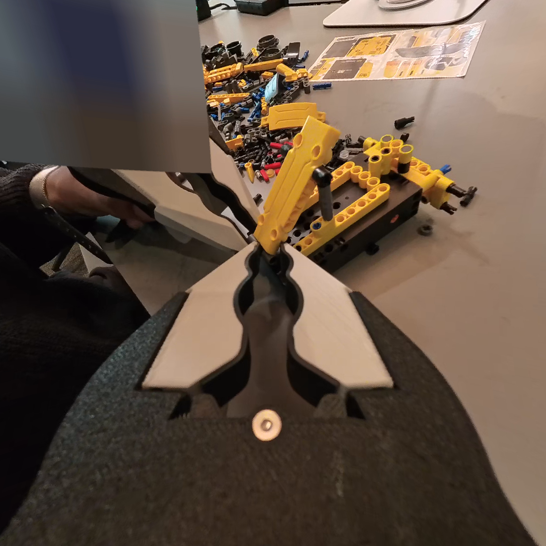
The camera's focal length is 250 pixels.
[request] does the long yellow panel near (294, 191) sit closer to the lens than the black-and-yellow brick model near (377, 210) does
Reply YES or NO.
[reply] YES.
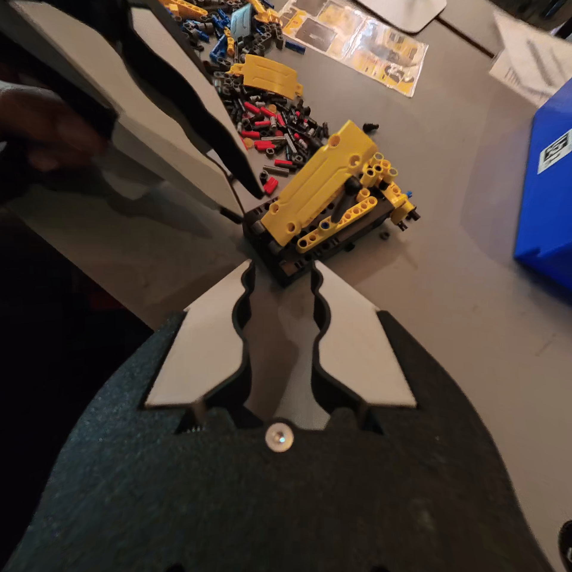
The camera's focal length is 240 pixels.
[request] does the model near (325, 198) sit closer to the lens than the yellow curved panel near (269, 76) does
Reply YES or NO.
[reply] YES.
